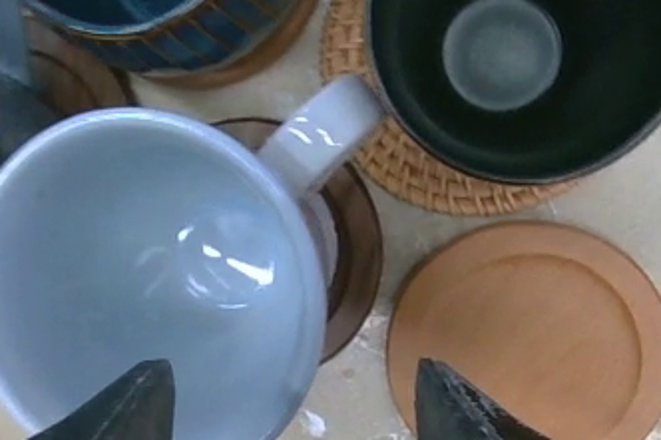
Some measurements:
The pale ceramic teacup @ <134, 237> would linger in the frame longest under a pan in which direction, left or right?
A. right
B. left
B
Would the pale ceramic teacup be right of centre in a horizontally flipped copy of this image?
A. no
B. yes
B
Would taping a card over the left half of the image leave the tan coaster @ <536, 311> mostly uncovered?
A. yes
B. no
A
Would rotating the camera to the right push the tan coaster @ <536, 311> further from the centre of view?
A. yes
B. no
B
